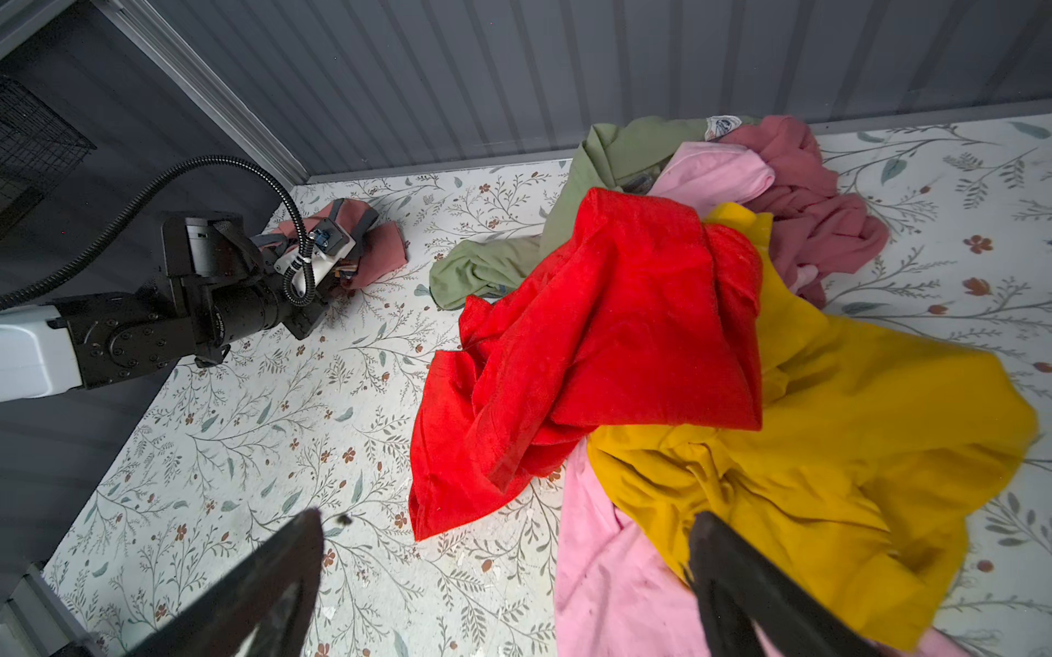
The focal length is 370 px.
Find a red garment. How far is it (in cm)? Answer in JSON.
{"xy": [622, 336], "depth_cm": 23.0}
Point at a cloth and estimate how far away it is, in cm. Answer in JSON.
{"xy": [893, 439], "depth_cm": 20.7}
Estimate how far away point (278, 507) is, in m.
0.432
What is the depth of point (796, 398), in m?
0.227
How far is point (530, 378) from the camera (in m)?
0.240
